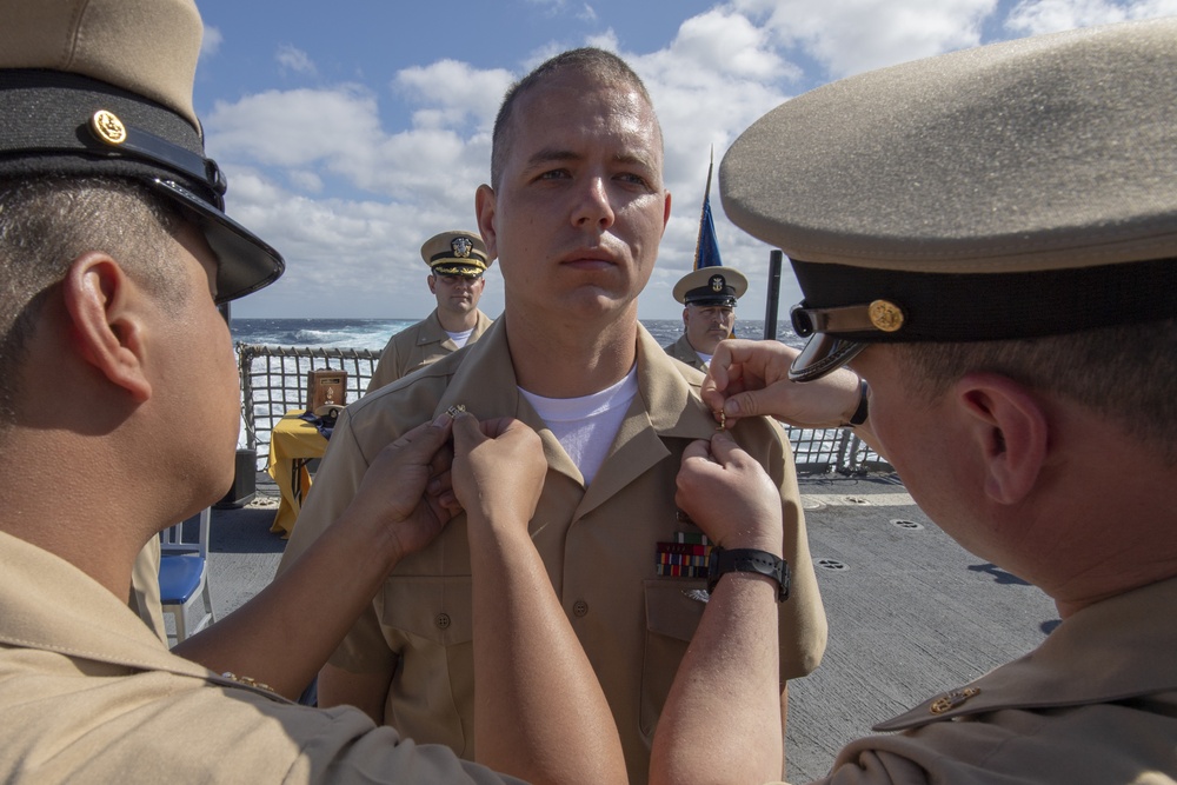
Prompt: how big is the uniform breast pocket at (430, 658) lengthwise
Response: 14.6 cm.

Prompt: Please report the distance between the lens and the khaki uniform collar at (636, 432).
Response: 79.1 cm.

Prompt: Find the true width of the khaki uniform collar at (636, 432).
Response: 25.5 cm.

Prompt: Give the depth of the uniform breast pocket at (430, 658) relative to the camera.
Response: 74.5 cm.

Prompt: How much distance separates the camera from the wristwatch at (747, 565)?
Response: 64.2 cm.

